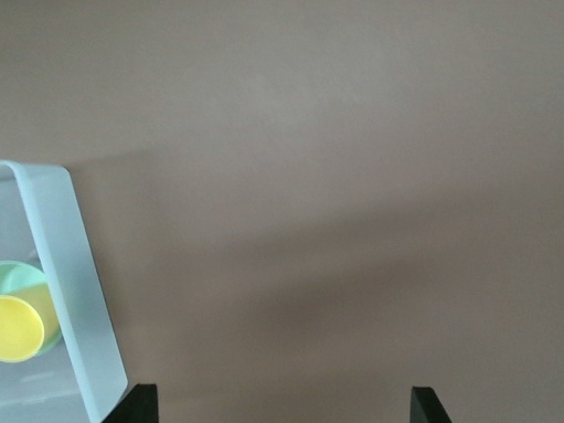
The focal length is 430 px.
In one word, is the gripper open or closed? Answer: Open
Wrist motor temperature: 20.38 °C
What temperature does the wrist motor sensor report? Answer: 20.38 °C
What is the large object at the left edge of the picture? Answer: It is a light blue plastic bin or tray.
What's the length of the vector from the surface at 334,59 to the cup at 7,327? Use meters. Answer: 0.469 metres.
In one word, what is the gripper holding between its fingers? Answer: Nothing
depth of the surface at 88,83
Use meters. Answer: 0.527 metres.
